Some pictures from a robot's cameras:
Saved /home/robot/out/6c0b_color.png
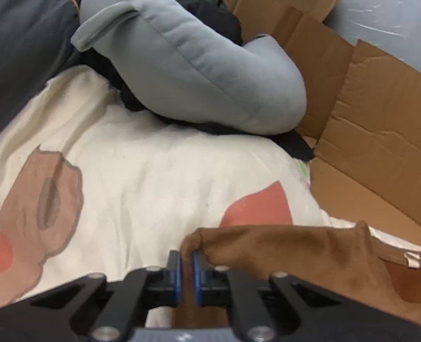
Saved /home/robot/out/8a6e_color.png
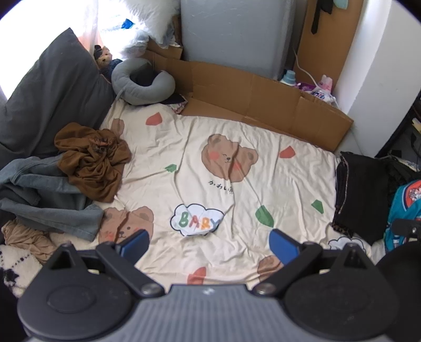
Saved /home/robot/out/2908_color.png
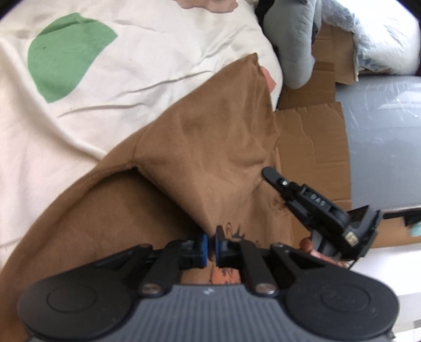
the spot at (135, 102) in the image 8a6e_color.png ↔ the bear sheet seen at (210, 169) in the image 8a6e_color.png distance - 0.431 metres
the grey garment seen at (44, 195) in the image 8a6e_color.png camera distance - 0.460 metres
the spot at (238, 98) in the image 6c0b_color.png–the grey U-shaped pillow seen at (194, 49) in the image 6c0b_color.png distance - 0.053 metres
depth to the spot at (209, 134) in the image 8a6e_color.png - 0.746 metres
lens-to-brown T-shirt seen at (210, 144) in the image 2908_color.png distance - 0.185 metres
